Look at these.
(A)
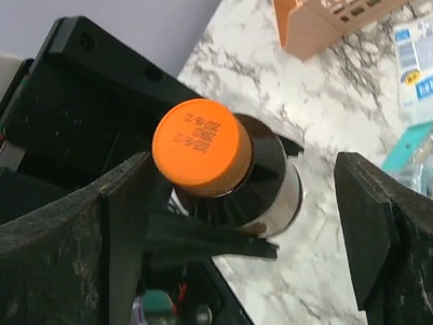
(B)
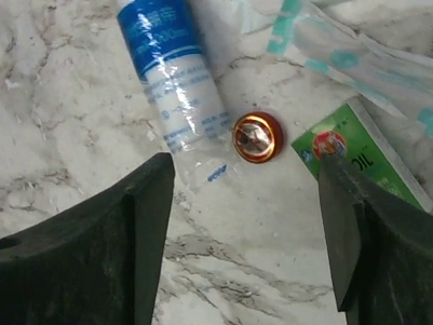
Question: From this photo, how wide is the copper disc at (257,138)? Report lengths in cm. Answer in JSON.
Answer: {"value_cm": 2.5}

